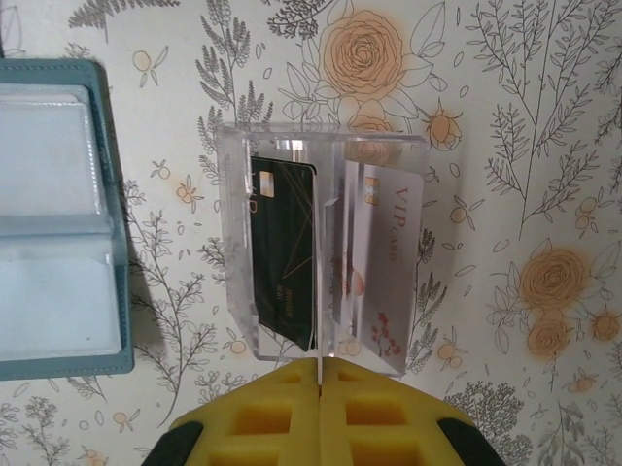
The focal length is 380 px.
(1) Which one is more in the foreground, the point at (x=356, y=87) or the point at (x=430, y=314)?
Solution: point at (x=356, y=87)
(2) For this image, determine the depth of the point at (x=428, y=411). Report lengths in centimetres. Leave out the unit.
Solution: 6.5
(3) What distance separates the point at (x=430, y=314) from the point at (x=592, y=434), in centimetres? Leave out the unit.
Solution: 16.9
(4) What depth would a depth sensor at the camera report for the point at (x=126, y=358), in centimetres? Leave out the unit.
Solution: 19.8
